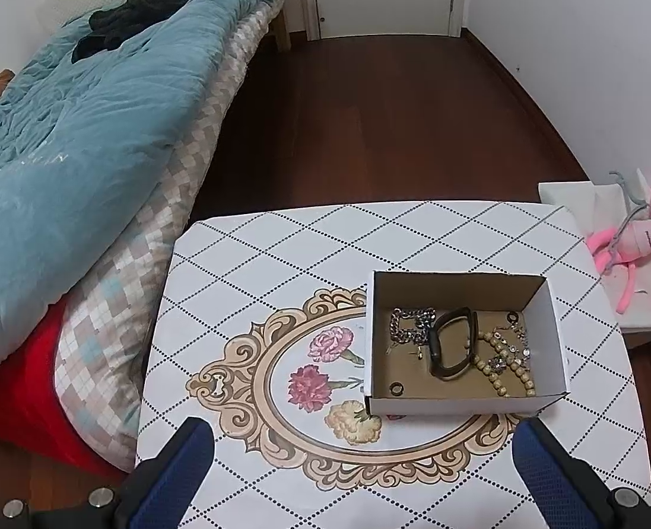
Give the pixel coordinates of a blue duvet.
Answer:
[44, 161]

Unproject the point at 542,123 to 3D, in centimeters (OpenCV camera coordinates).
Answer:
(84.2, -60.2, 119.7)

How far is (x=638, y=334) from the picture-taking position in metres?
0.595

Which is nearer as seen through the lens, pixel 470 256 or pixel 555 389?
pixel 555 389

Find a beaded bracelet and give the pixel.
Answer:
(507, 371)

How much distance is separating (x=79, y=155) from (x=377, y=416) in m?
0.498

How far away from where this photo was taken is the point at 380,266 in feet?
1.356

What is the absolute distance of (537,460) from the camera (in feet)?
0.257

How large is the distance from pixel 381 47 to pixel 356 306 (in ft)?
6.288

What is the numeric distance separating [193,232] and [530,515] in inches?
20.62

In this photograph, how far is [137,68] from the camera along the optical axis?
1.763ft

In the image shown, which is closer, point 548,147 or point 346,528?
point 346,528

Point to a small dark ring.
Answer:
(395, 387)

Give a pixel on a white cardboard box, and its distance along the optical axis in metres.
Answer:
[552, 330], 0.281 metres

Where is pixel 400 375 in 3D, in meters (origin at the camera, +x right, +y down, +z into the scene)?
(0.072, 0.107, 0.338)

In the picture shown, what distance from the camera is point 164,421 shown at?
335mm

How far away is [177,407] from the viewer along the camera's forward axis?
0.344 metres

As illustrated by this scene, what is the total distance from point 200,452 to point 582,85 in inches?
53.23

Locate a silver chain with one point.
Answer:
(409, 325)

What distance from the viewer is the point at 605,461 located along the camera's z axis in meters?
0.249

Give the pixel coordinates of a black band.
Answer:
(453, 343)

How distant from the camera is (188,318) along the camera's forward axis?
1.327 ft

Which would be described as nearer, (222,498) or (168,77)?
(222,498)
